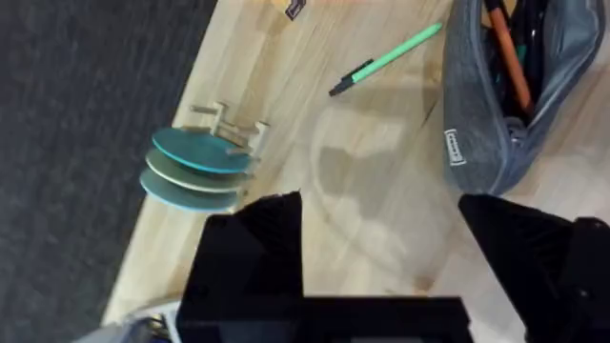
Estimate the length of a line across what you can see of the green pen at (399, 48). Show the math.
Physical span ≈ 14.5 cm
Endpoints: (329, 92), (440, 23)
Apparent span = √((440 − 329)² + (92 − 23)²) = 131 px
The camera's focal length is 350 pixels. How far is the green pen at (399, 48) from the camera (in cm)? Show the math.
Depth = focal length × physical span / apparent span = 350 × 14.5 / 131 = 38.7 cm
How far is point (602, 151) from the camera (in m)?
0.36
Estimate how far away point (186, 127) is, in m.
0.43
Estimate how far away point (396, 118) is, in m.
0.41
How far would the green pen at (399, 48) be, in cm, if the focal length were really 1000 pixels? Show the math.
Depth = focal length × physical span / apparent span = 1000 × 14.5 / 131 = 110.7 cm
